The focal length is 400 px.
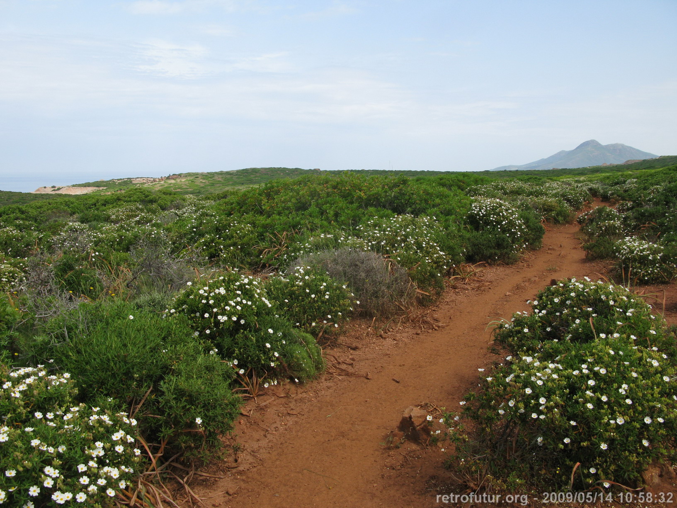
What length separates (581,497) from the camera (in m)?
2.44

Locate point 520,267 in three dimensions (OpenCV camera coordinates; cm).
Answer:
(392, 28, 855)

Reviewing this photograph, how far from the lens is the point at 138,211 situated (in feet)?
51.5

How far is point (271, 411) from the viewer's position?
12.8 feet

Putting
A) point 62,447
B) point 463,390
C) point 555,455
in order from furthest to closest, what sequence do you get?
point 463,390
point 555,455
point 62,447

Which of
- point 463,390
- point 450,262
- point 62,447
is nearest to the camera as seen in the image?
point 62,447

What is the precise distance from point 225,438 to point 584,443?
2.70m

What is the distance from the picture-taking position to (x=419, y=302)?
6535 mm

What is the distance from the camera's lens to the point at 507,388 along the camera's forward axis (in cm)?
282

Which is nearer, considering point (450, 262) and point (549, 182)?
point (450, 262)

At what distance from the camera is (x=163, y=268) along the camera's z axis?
566 cm

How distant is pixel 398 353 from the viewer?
5.09 m

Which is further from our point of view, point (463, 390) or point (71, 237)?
point (71, 237)

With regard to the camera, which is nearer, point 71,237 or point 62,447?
point 62,447

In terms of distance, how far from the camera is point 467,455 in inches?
110

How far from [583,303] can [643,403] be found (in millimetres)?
1554

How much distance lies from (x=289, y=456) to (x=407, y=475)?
3.21ft

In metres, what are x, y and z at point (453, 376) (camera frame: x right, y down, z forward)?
(1.25, 1.33, 4.31)

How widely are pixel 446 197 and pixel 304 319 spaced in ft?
23.2

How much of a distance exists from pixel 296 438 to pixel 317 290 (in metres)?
2.10

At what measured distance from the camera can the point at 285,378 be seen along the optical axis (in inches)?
169

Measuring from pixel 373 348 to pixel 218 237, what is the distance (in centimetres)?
530

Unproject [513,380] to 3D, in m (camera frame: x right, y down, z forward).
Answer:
(1.26, 0.91, 2.87)
